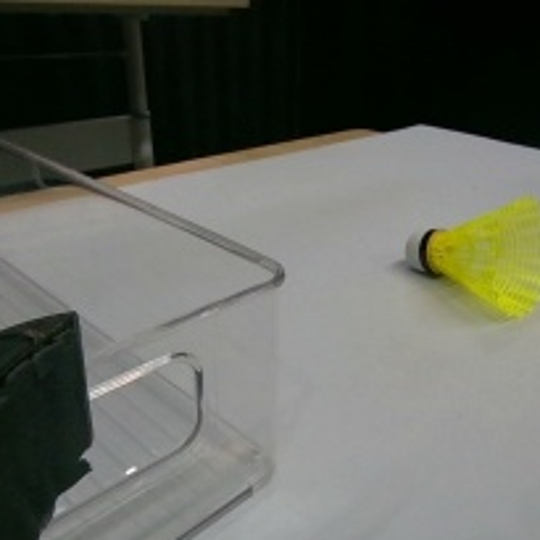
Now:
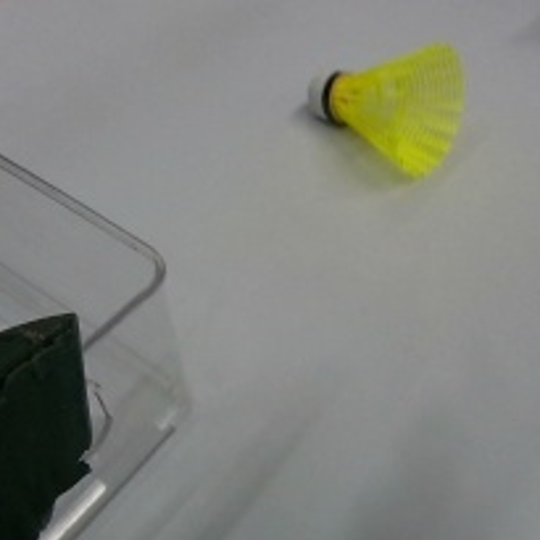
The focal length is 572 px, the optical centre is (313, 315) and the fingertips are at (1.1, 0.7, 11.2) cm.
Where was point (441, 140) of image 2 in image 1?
[532, 291]
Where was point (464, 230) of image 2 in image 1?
out of view
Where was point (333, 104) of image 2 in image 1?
[430, 255]
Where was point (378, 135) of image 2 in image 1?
[472, 282]
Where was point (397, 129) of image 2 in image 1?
[489, 279]
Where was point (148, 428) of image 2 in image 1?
[225, 487]
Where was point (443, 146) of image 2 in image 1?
[535, 296]
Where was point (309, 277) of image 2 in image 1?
[402, 385]
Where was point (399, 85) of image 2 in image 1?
[491, 242]
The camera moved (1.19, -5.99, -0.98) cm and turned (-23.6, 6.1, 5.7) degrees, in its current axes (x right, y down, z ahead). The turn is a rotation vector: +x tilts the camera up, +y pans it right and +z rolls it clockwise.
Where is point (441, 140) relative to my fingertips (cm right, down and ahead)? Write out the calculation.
Match in image 1: (532, 291)
Lens distortion: small
Corrected for the turn = (532, 291) rotated by (23.6, -6.1, -5.7) degrees = (469, 20)
Disparity in y = 20 - 140 = -120 px
Pixels from centre = 20 - 315 = -295 px
Depth = (focal length * move down - pixels from centre * move ahead) / disparity = (572 * (-5.99) - (-295) * (-0.98)) / (-120) = (-3426.28 - 289.1) / (-120) = -3715.38 / (-120) = 31.0 cm
Right of the camera = (x - centre x) * depth / focal length = (441 - 313) * 31.0 / 572 = 6.9 cm
Down from the camera = (y - centre y) * depth / focal length = (140 - 315) * 31.0 / 572 = -9.5 cm
Offset = (right, down, depth) - fingertips = (6.9, -9.5, 31.0) - (1.1, 0.7, 11.2) = (5.8, -10.2, 19.8) cm
Between the fingers? no
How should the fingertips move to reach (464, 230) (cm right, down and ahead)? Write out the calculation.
Match in image 1: out of view, so can't triangulate
Depth ~ 27.8 cm
Right of the camera = (x - centre x) * depth / focal length = (464 - 313) * 27.8 / 572 = 7.3 cm
Down from the camera = (y - centre y) * depth / focal length = (230 - 315) * 27.8 / 572 = -4.1 cm
Offset = (right, down, depth) - fingertips = (7.3, -4.1, 27.8) - (1.1, 0.7, 11.2) = (6.2, -4.8, 16.6) cm
Between the fingers? no
